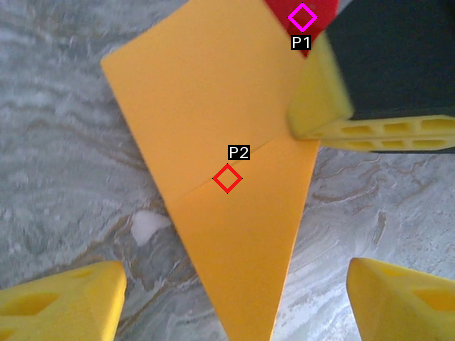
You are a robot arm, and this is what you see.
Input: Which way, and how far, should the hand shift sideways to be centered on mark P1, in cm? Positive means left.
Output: -5
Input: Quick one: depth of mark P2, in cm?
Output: 14
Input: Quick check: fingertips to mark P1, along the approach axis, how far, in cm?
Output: 16
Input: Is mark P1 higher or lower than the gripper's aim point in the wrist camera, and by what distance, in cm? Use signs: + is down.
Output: -9
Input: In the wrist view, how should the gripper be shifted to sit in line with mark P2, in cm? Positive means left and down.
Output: (+0, -1)
